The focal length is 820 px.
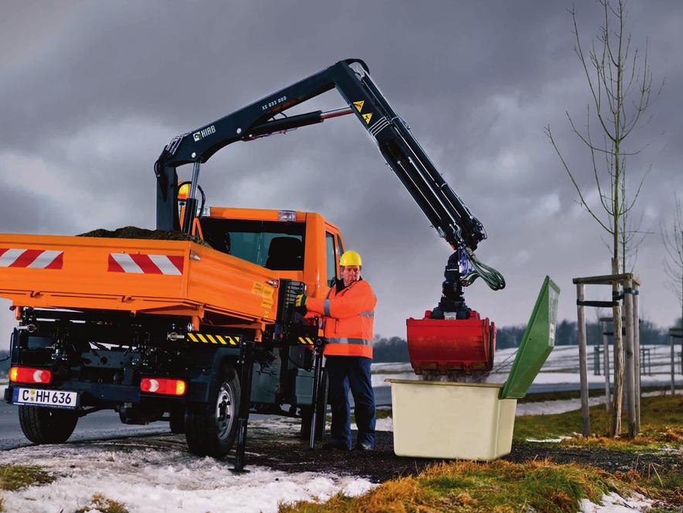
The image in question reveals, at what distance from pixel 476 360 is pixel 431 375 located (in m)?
0.68

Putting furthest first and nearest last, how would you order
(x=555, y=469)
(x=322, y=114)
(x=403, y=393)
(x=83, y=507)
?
1. (x=322, y=114)
2. (x=403, y=393)
3. (x=555, y=469)
4. (x=83, y=507)

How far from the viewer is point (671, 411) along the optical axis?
18336mm

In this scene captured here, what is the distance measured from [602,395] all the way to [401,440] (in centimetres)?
2892

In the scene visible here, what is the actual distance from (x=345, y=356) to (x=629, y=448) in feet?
13.4

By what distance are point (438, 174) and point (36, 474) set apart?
25.2ft

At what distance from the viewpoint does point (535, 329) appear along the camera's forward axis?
807 cm

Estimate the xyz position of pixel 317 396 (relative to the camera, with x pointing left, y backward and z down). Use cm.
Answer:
(29, -968, 166)

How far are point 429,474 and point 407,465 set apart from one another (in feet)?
4.12

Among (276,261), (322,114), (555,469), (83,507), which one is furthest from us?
(322,114)

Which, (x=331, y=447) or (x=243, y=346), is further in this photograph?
(x=331, y=447)

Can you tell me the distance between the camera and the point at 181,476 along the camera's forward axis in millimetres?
6805

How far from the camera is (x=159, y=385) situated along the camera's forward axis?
7.38 m

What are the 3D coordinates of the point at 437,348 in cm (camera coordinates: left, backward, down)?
(-124, -1053, 119)

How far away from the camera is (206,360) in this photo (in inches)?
298

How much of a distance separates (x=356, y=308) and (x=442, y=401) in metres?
1.42

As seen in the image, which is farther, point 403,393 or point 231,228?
point 231,228

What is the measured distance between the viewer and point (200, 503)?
213 inches

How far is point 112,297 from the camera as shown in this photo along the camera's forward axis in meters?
7.10

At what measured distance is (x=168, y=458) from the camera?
7.83 metres

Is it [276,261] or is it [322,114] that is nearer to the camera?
[276,261]

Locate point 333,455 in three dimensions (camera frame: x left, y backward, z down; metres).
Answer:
(0.09, -8.97, 2.18)

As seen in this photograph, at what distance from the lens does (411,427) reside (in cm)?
844
